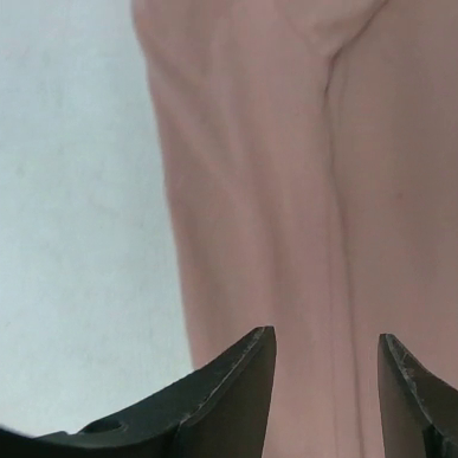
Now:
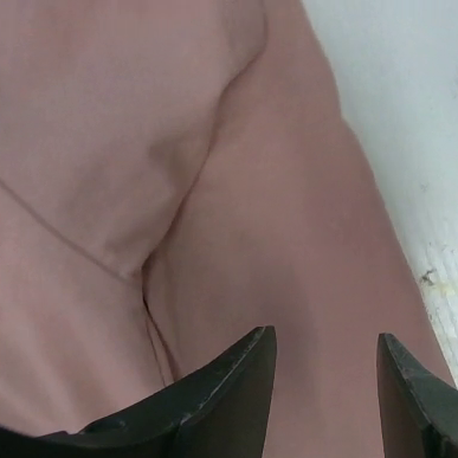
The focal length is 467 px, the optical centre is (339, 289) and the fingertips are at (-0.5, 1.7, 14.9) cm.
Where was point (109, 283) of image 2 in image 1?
[308, 58]
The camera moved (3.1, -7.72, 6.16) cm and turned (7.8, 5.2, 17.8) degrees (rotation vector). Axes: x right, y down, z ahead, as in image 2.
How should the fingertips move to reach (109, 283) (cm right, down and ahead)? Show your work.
Same point in image 1: (308, 58)
Lens distortion: small
Without the rotation = (308, 58) rotated by (-7.8, -5.2, -17.8) degrees = (211, 154)
Parallax in y = 154 - 283 = -129 px
Pixels from centre = 154 - 289 = -135 px
Depth = (focal length * move down - pixels from centre * move ahead) / parallax = (467 * (-7.72) - (-135) * 6.16) / (-129) = (-3605.24 - (-831.6)) / (-129) = -2773.64 / (-129) = 21.5 cm
Right of the camera = (x - centre x) * depth / focal length = (109 - 339) * 21.5 / 467 = -10.6 cm
Down from the camera = (y - centre y) * depth / focal length = (283 - 289) * 21.5 / 467 = -0.3 cm
From the fingertips = (right, down, depth) - fingertips = (-10.6, -0.3, 21.5) - (-0.5, 1.7, 14.9) = (-10.1, -2.0, 6.6) cm
Between the fingers? no
